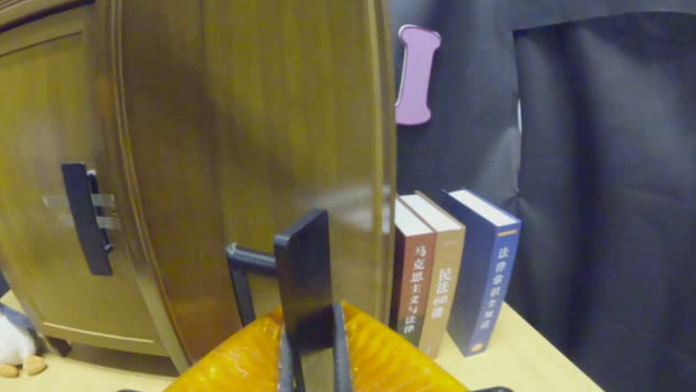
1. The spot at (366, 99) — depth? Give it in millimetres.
Approximately 306 mm.
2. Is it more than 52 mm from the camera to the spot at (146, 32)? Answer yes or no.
Yes.
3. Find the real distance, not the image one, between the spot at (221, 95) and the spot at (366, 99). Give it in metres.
Approximately 0.187 m.
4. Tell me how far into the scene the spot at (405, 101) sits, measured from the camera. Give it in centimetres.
Approximately 94.7 cm.
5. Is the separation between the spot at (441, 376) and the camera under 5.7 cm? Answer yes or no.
No.
